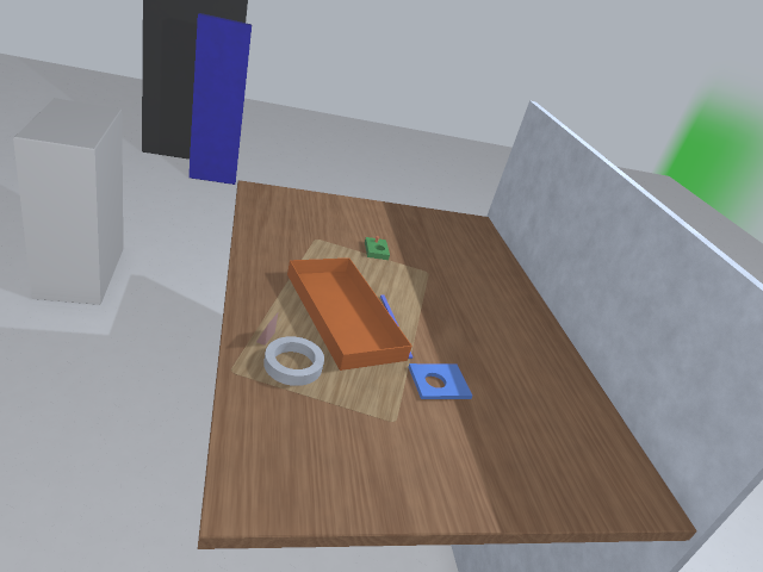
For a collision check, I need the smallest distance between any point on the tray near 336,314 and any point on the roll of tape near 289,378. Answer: 0.028 m
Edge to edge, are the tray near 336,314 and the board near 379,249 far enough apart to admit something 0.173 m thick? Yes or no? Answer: No
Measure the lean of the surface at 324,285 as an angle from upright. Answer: 90 degrees
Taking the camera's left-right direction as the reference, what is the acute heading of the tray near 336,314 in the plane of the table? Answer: 64 degrees
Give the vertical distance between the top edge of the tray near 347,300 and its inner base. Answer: 0.038 m
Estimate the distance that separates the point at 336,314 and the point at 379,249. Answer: 0.335 m
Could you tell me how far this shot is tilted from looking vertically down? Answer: 58 degrees
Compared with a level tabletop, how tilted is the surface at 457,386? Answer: 0 degrees
